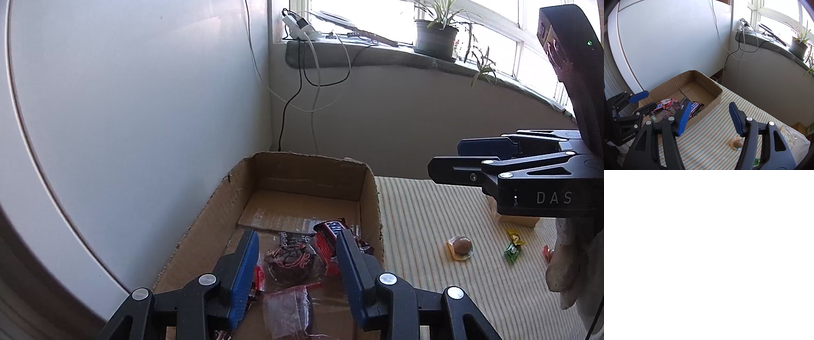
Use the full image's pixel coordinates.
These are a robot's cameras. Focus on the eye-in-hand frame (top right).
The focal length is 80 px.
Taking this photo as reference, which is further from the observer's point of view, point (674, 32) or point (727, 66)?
point (727, 66)

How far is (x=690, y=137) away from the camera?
189 mm

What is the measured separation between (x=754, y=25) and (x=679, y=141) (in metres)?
1.373

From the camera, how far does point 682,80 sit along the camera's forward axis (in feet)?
1.039

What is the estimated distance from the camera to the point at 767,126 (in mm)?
58

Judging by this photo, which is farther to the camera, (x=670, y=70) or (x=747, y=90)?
(x=747, y=90)

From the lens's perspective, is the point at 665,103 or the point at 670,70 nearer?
the point at 665,103

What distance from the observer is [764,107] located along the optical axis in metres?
0.553

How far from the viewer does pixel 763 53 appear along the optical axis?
404mm

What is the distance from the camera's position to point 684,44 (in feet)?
0.999

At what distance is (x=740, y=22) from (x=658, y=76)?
658mm

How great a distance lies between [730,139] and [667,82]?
0.287 m

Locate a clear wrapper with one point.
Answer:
(737, 143)

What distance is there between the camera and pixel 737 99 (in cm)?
28.9

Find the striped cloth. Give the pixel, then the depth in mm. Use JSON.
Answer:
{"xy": [709, 144], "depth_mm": 178}

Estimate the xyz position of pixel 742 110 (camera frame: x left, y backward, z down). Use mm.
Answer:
(-114, -254, 97)

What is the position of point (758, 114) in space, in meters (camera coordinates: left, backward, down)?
(-0.177, -0.237, 0.114)

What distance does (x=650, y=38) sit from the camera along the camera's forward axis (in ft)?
0.600

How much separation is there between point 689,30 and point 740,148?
0.462 metres
